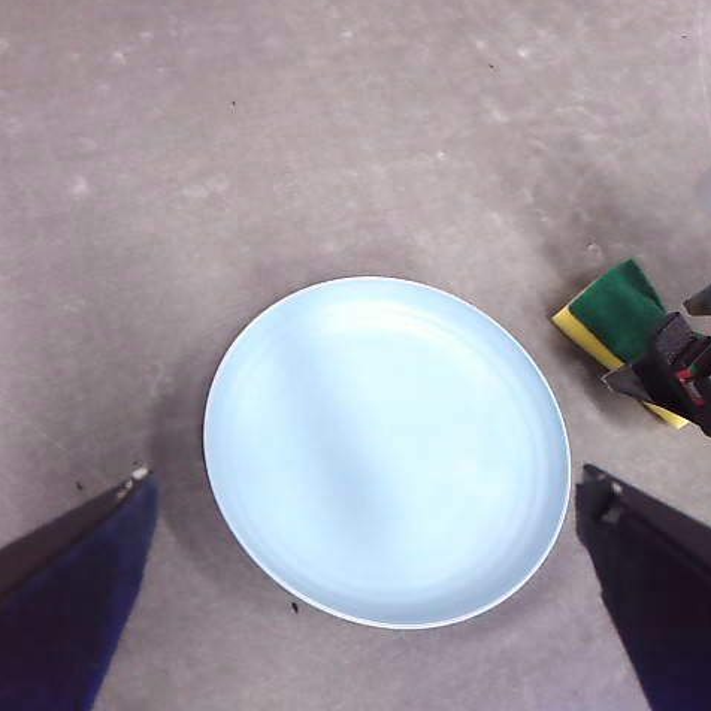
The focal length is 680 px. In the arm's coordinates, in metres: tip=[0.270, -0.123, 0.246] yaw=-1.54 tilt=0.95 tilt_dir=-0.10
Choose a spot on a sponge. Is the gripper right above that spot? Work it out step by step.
Sponge: pixel (613, 317)
Going straight down, the gripper lands at: (281, 690)
Error right in the picture: about 0.196 m
Error up in the picture: about 0.216 m
Picture right, in the arm's axes = (cos(yaw), sin(yaw)) = (cos(-1.54), sin(-1.54)) = (0.031, -1.000)
Picture up, in the arm's axes = (-sin(yaw), cos(yaw)) = (1.000, 0.031)
Move = error right * picture right + error up * picture up = 0.196 * (0.031, -1.000) + 0.216 * (1.000, 0.031) = (0.222, -0.189) m
Goal = tip + move = (0.270, -0.123) + (0.222, -0.189) = (0.492, -0.312) m
Distance to move = sqrt(0.222^2 + (-0.189)^2) = 0.292 m
Lined up (within 0.02 m)? 0.292 >= 0.02, so no
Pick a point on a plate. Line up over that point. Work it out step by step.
Plate: pixel (387, 450)
Going straight down, the gripper lands at: (281, 690)
Error right in the picture: about 0.051 m
Error up in the picture: about 0.122 m
Picture right, in the arm's axes = (cos(yaw), sin(yaw)) = (cos(-1.54), sin(-1.54)) = (0.031, -1.000)
Picture up, in the arm's axes = (-sin(yaw), cos(yaw)) = (1.000, 0.031)
Move = error right * picture right + error up * picture up = 0.051 * (0.031, -1.000) + 0.122 * (1.000, 0.031) = (0.124, -0.047) m
Goal = tip + move = (0.270, -0.123) + (0.124, -0.047) = (0.394, -0.170) m
Distance to move = sqrt(0.124^2 + (-0.047)^2) = 0.133 m
Lined up to begin with (within 0.02 m)? 0.133 >= 0.02, so no
